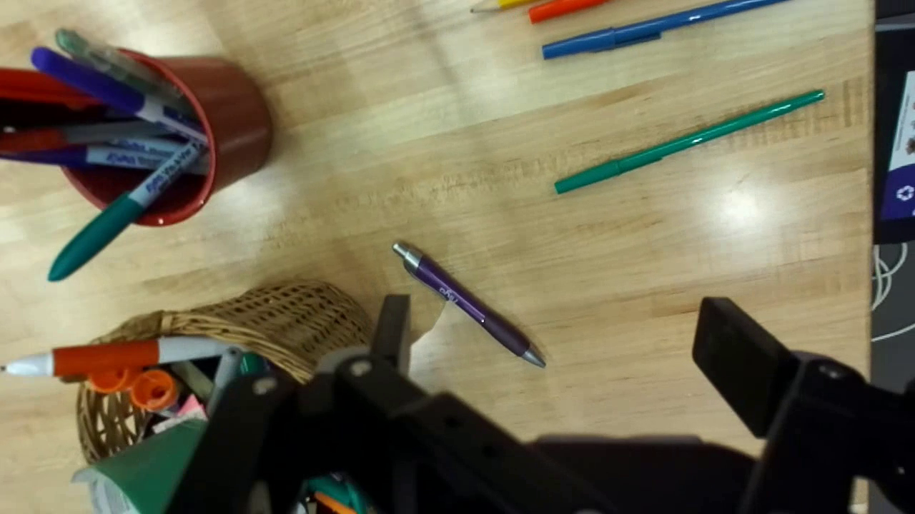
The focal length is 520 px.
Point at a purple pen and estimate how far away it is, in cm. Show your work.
Position in the image: (469, 304)
Edge pixels: (393, 244), (545, 366)
Size in the image = √((545 − 393)² + (366 − 244)²) = 195 px
Actual size ≈ 13.7 cm
Distance = focal length × actual size ÷ size in the image = 520 × 13.7 ÷ 195 = 36.5 cm
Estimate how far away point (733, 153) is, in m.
0.31
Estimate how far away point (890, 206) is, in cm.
76.9
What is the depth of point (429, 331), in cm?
38.4
